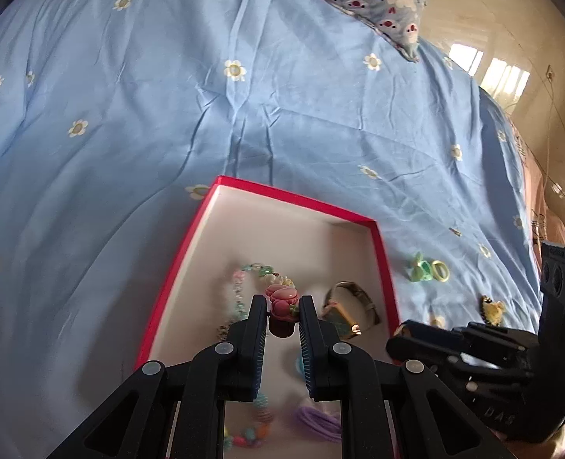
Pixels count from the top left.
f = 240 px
> Please report the distance between the lens and pixel (140, 242). (Unit: centimetres)
20.3 cm.
> Please report the distance between the lens and pixel (325, 349). (Unit: centimetres)
7.8 cm.
> Please report the distance between the lens and pixel (264, 265). (Unit: centimetres)
24.0 cm.
> Please report the distance between the lens and pixel (118, 176). (Unit: centimetres)
28.0 cm.
> Please report the distance between the lens and pixel (217, 59). (Unit: centimetres)
35.5 cm.
> Please report the distance between the lens and pixel (439, 354). (Unit: centimetres)
11.2 cm.
> Less than 51 cm from the camera: is that where pixel (364, 214) is? Answer yes or no.
Yes.
